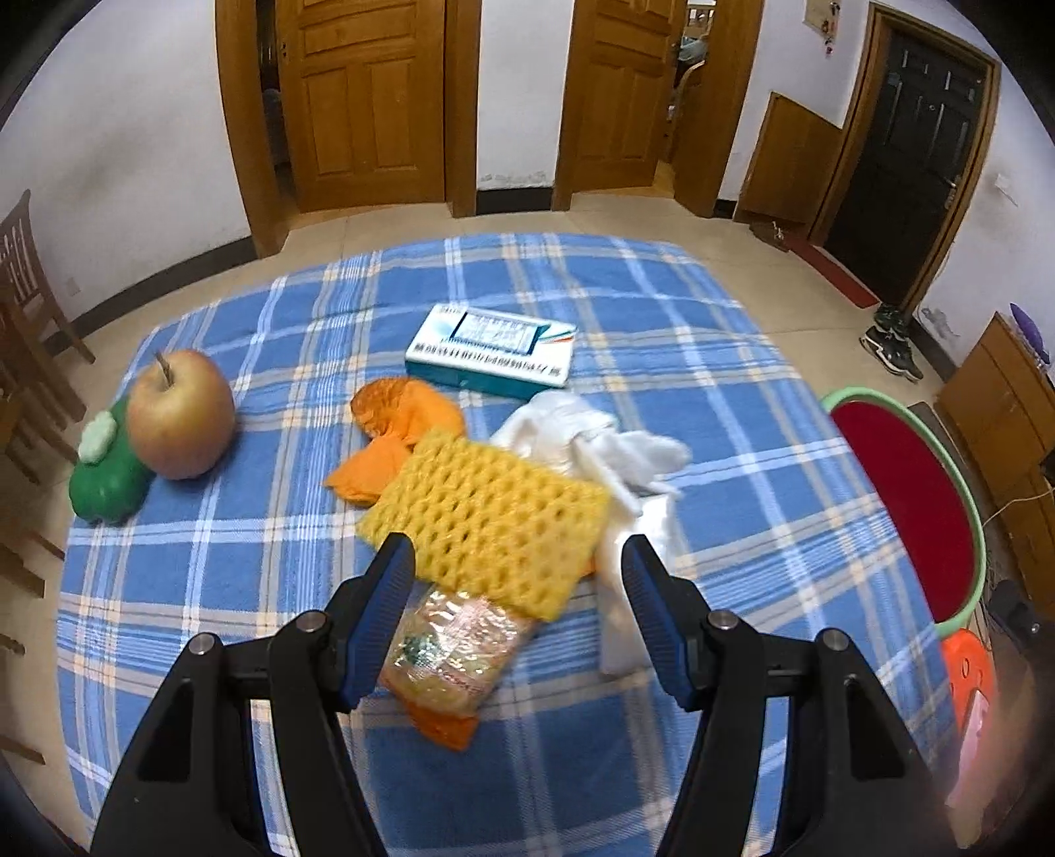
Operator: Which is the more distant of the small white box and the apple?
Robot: the small white box
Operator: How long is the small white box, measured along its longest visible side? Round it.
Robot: 9cm
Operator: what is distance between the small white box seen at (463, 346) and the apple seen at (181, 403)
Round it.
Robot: 15cm
